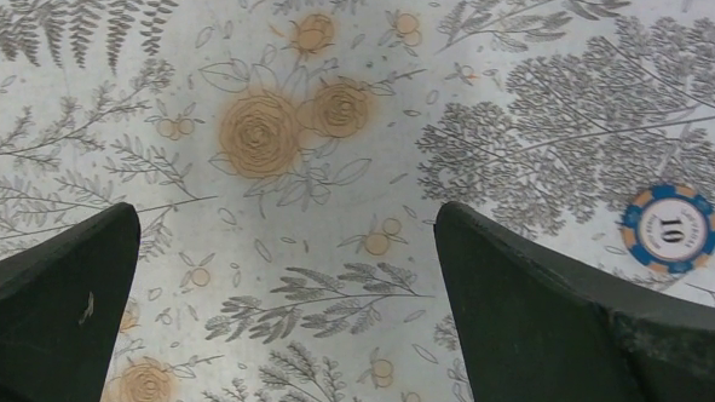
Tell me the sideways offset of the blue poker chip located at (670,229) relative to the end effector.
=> I'd say 17.4 centimeters to the right.
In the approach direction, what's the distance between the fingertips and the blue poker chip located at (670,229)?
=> Roughly 4.1 centimeters.
